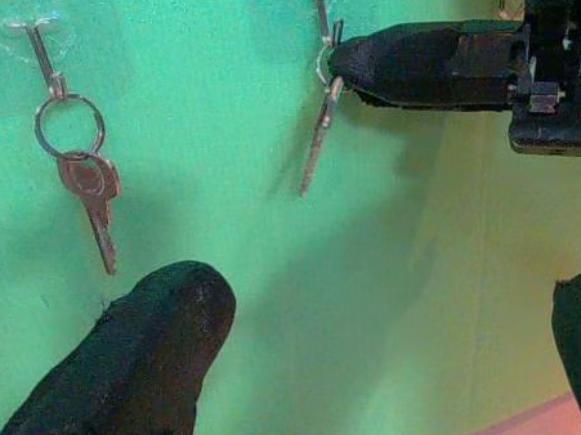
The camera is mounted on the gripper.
The depth of the keys at (321, 135) is 22cm.
The depth of pixel (48, 272) is 21cm.
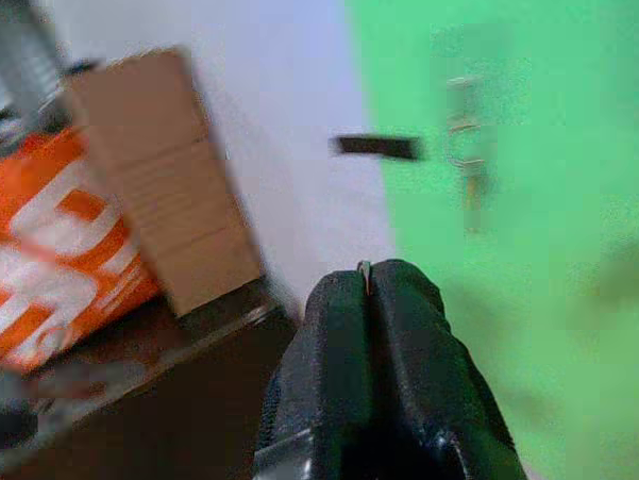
The depth of the keys at (470, 149) is 23cm.
The depth of pixel (633, 329) is 19cm.
